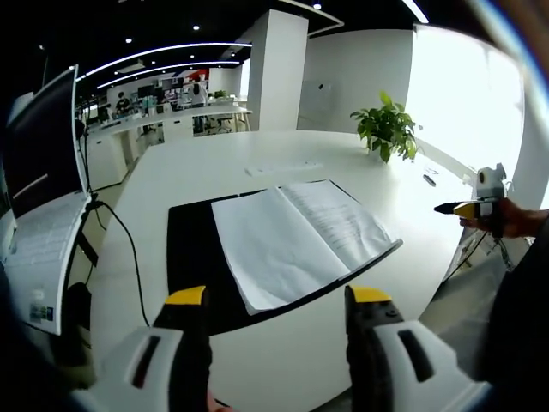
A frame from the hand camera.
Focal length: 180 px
Checking: how far is the surface at (418, 215) from my camera right now? Round it. approx. 0.5 metres
How much more distant from the viewpoint is the surface at (402, 104) than the surface at (365, 309)? Round it. approx. 1.7 metres
What distance is the surface at (328, 56) from the camera at? Round it. approx. 2.4 metres
How far does the surface at (372, 227) lie from the point of view of this shot? Round it. approx. 0.4 metres
As seen in the photo, which lies farther from the camera: the surface at (286, 75) or the surface at (322, 128)? the surface at (322, 128)
Between the surface at (322, 128) and the surface at (365, 309), what's the distance? Round it. approx. 3.6 metres
How far is the surface at (328, 56) from the surface at (402, 104)? Round it. approx. 1.7 metres
